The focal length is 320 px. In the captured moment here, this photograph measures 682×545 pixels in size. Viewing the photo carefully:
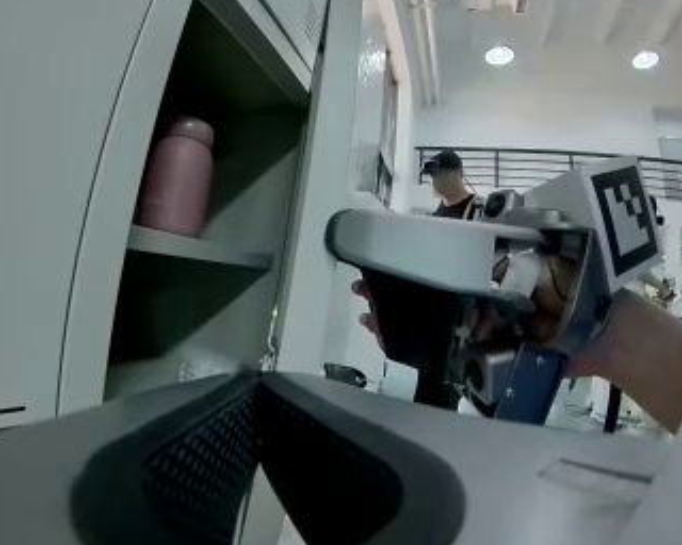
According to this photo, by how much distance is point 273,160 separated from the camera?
1.506ft

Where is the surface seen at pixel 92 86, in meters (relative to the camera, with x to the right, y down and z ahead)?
(-0.127, -0.096, 0.117)

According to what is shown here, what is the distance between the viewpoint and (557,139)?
5544mm

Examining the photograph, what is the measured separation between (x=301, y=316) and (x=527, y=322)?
0.124 metres

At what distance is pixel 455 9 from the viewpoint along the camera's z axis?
433.4 cm

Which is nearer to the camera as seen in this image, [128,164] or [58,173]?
[58,173]

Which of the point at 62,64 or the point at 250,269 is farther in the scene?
the point at 250,269

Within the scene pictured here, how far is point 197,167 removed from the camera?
1.031 ft

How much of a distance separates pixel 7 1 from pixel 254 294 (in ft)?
1.416

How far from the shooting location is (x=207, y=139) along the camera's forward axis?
32.3 centimetres

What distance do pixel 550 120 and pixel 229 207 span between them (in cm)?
727.2

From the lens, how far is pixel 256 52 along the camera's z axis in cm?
28.1

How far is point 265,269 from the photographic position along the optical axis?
455 millimetres

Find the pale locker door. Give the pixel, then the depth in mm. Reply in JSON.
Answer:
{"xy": [331, 171], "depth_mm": 162}

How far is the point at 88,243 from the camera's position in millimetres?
137

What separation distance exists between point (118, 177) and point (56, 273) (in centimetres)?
6.4

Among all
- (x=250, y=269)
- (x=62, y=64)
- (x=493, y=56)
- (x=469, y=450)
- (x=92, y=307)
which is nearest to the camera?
(x=469, y=450)

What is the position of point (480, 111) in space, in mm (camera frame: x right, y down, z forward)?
(2933, -3092, 5963)
